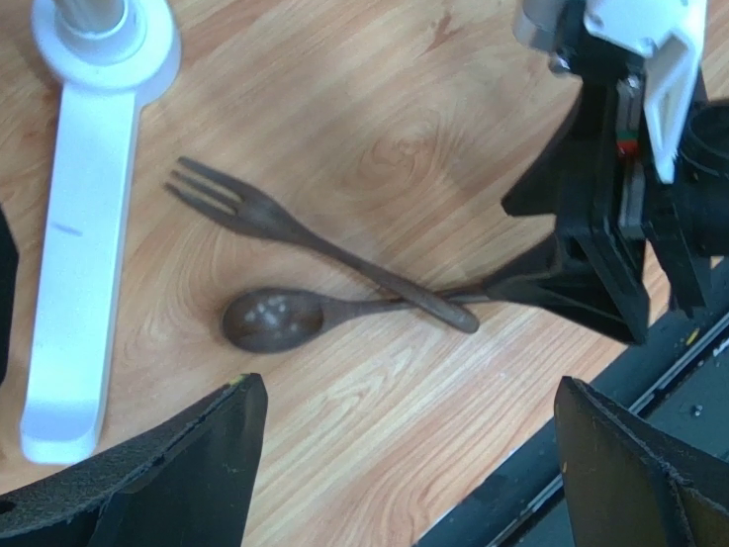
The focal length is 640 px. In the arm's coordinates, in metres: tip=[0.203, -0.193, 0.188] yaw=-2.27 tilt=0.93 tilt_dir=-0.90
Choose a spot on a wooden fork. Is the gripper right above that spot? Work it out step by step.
Wooden fork: at (275, 227)
Going straight down, the gripper lands at: (319, 355)
Error right in the image ~ -0.023 m
Error up in the image ~ 0.062 m
Image right, in the arm's axes = (cos(yaw), sin(yaw)) = (cos(-2.27), sin(-2.27)) = (-0.644, -0.765)
Image up, in the arm's axes = (-sin(yaw), cos(yaw)) = (0.765, -0.644)
Move = error right * image right + error up * image up = -0.023 * (-0.644, -0.765) + 0.062 * (0.765, -0.644) = (0.062, -0.022) m
Target = tip + move = (0.203, -0.193) + (0.062, -0.022) = (0.265, -0.215) m
Distance to move = sqrt(0.062**2 + (-0.022)**2) = 0.066 m
Lined up (within 0.02 m)? 0.066 >= 0.02, so no
